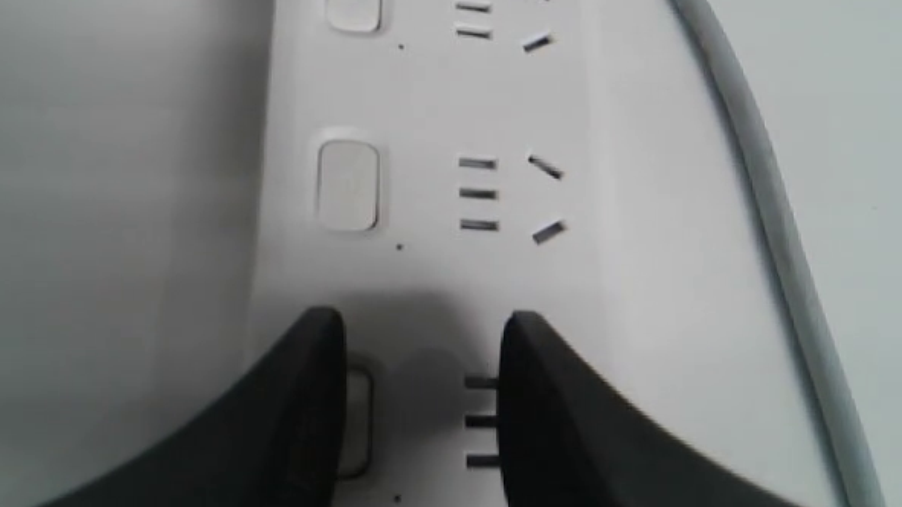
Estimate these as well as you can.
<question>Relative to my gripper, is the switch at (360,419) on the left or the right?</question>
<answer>Left</answer>
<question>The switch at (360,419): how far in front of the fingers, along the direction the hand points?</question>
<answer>0.006 metres</answer>
